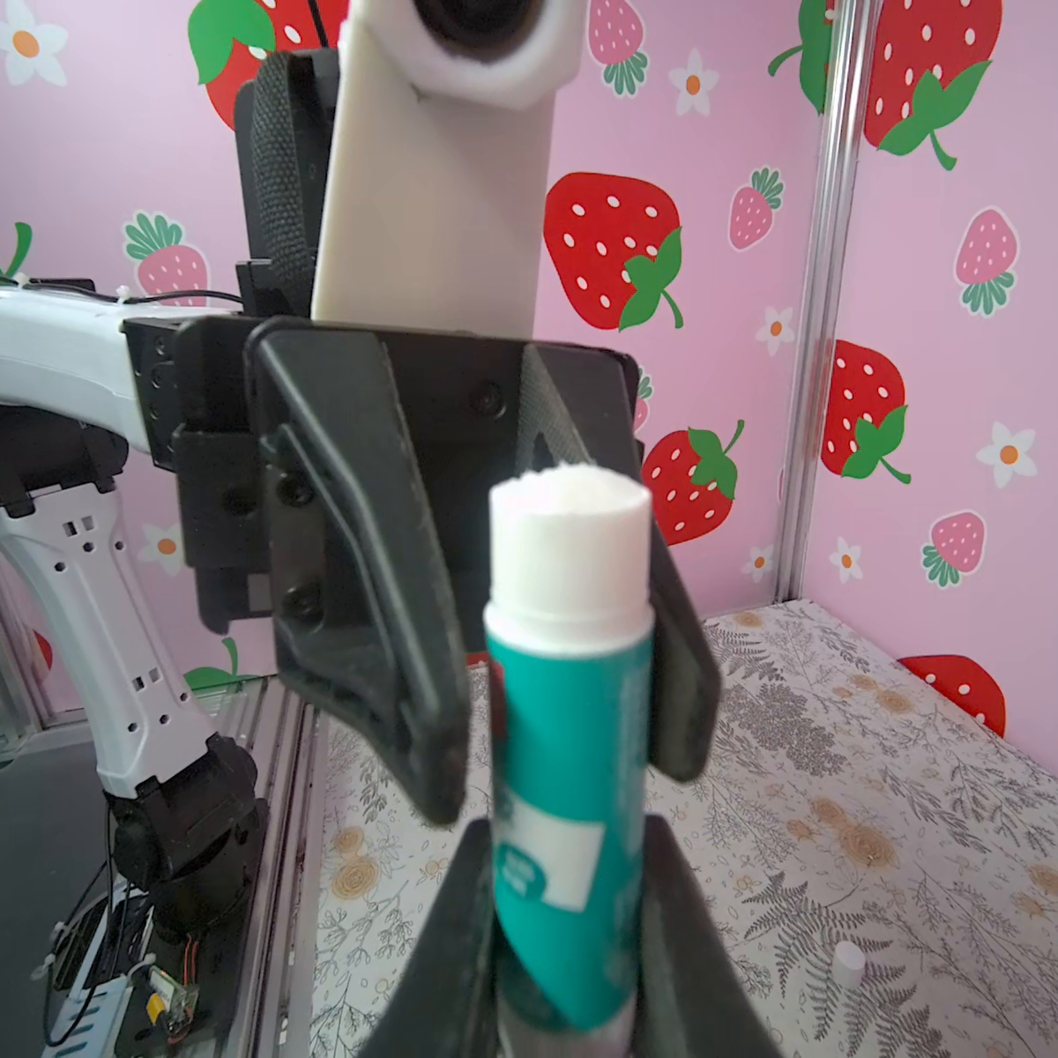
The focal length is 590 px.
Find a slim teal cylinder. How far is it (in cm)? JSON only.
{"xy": [564, 957], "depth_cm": 7.0}
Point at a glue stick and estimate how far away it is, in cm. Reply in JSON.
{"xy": [569, 619], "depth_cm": 6.6}
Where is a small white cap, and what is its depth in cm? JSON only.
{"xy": [569, 516], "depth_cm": 6.4}
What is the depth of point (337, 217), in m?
0.13
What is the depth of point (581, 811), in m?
0.07
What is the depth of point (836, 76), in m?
0.73
